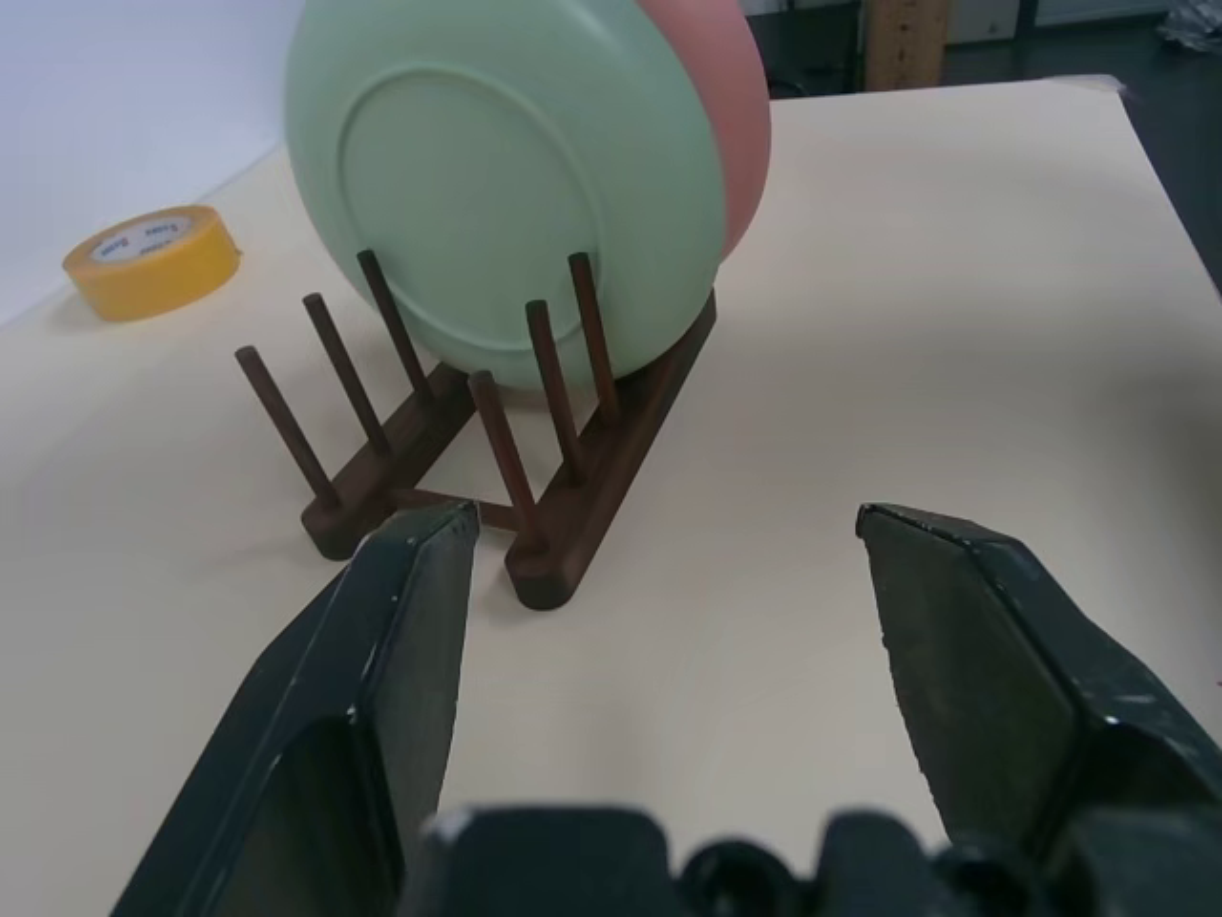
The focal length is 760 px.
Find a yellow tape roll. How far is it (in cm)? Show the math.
Pixel: (155, 258)
Edges: (81, 292), (230, 233)
Size in the image = √((230 − 81)² + (292 − 233)²) = 160 px
Real size ≈ 9.8 cm
Distance = focal length × real size ÷ size in the image = 760 × 9.8 ÷ 160 = 46.6 cm
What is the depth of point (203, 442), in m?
0.358
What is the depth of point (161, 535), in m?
0.311
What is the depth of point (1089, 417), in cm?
27.9
